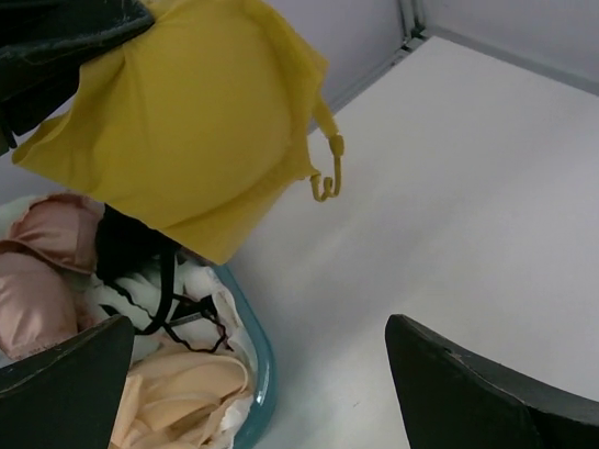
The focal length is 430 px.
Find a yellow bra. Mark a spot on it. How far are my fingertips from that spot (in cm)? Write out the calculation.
Where the fingertips would meet: at (257, 325), depth ≈ 14.9 cm
Yellow bra: at (182, 132), depth ≈ 21.3 cm
Ahead = object depth - fingertip depth = 21.3 - 14.9 = 6.4 cm
Right of the fingertips ≈ -3.9 cm
Down from the fingertips ≈ -8.7 cm
Straight-line distance = sqrt(ahead^2 + right^2 + down^2) = sqrt(6.4^2 + (-3.9)^2 + (-8.7)^2) = 11.5 cm
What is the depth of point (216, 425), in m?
0.33
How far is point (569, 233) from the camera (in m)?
0.41
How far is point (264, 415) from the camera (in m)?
0.37
